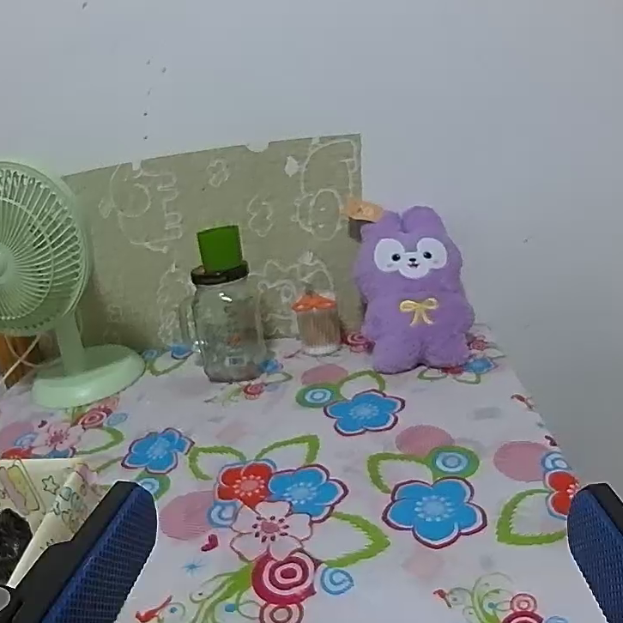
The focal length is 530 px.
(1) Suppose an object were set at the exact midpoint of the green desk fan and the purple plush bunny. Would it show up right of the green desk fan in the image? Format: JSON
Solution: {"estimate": "yes"}
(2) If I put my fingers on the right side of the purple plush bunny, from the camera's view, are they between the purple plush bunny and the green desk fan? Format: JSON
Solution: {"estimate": "no"}
